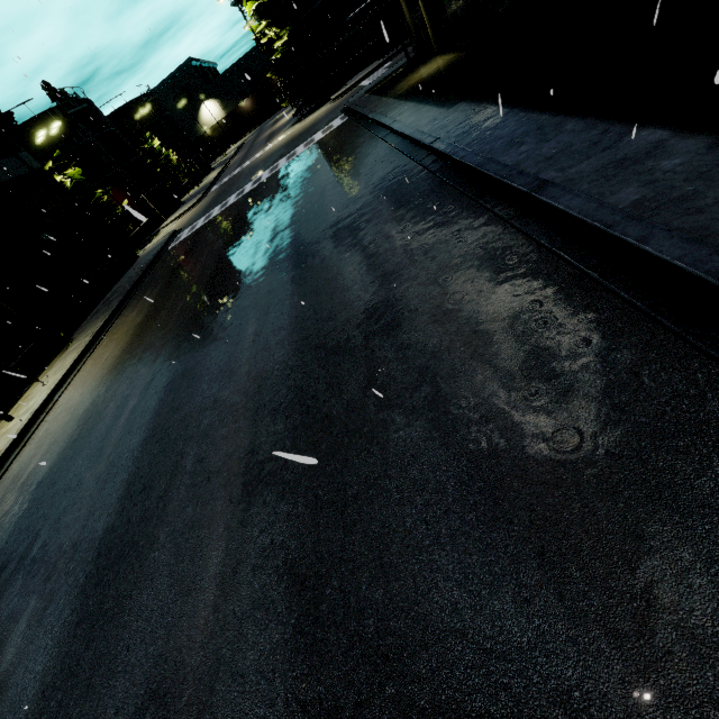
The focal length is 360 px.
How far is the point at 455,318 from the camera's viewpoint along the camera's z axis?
4836 millimetres

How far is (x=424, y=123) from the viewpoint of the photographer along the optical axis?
11.0 metres

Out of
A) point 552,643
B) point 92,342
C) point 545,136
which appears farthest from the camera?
point 92,342

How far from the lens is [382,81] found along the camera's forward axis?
72.0 ft

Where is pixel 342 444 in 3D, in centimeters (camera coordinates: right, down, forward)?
(-21, 104, 440)

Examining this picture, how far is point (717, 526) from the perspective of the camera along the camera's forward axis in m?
2.28

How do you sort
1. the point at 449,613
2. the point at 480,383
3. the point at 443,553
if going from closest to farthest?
the point at 449,613
the point at 443,553
the point at 480,383

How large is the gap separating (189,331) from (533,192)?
9.15m

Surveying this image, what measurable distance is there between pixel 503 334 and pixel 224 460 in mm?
4337

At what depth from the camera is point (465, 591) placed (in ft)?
9.01

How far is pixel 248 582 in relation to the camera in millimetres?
3799

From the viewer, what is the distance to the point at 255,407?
234 inches

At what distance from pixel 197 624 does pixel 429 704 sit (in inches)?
103

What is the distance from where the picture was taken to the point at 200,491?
5234mm

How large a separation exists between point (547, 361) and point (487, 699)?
280cm

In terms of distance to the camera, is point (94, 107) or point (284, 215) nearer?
point (284, 215)

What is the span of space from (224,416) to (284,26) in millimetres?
38781

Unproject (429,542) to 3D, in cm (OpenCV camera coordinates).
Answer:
(61, 158, 312)

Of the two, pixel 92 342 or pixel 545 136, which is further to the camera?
pixel 92 342

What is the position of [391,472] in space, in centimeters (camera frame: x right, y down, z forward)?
(34, 119, 378)

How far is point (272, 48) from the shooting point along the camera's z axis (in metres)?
32.3

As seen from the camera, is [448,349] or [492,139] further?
[492,139]

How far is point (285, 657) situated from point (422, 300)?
14.8 ft
